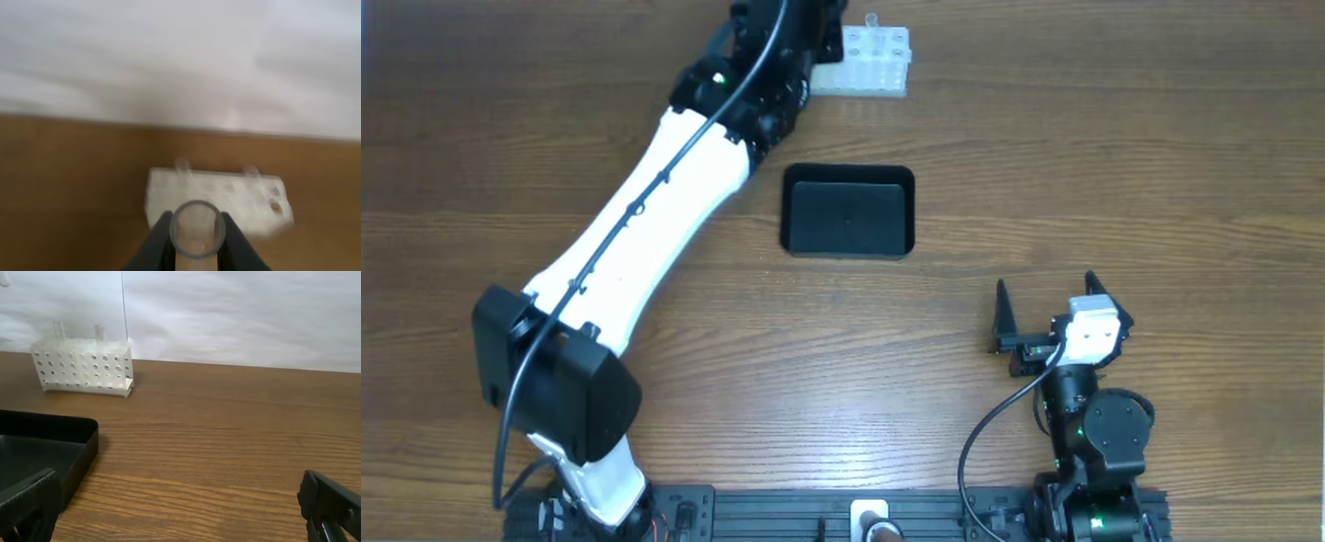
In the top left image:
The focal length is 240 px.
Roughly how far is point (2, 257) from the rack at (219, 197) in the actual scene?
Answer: roughly 30.0 cm
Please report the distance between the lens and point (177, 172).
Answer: roughly 32.1 cm
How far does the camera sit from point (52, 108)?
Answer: roughly 45.5 cm
